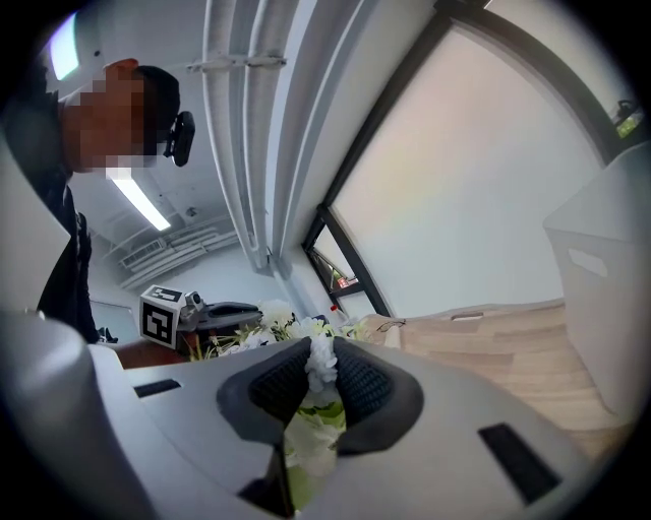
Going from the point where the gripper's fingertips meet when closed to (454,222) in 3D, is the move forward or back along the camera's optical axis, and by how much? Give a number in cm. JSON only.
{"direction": "forward", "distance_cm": 52.5}

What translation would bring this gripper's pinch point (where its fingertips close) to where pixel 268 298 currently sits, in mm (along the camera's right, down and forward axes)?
(-1023, 629, 2514)

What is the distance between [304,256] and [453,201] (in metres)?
1.833

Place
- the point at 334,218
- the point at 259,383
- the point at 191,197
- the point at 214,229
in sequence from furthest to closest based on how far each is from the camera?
the point at 214,229 → the point at 191,197 → the point at 334,218 → the point at 259,383

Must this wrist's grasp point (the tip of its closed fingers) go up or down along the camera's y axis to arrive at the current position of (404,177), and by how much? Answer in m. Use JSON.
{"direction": "up", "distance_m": 0.525}

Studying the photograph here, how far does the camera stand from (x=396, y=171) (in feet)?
2.550

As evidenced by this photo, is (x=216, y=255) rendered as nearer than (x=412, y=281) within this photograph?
No

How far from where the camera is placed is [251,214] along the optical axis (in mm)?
1347

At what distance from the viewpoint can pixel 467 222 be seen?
0.575m

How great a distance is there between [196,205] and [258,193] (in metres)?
1.755

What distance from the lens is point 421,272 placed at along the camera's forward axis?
3.002ft

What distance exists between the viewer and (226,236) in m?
2.429

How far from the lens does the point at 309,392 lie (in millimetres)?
91

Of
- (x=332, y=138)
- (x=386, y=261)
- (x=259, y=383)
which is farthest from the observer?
(x=386, y=261)

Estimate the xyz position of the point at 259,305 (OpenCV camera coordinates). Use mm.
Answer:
(-118, 81, 259)

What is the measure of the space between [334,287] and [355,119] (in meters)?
1.807

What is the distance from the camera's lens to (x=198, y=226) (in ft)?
7.417

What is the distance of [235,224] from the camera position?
4.415ft

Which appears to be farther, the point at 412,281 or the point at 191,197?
the point at 191,197

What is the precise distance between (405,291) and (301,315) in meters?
1.847

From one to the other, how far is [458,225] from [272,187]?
1.353m

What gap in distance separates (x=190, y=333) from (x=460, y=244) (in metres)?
1.029

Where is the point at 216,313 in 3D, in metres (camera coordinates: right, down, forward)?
(-0.198, 0.097, 0.236)

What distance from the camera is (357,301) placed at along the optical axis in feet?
5.561

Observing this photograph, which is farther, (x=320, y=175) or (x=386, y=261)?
(x=386, y=261)

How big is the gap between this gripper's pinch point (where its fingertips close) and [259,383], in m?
0.056

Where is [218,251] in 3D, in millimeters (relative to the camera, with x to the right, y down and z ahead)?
(-2056, -170, 2601)
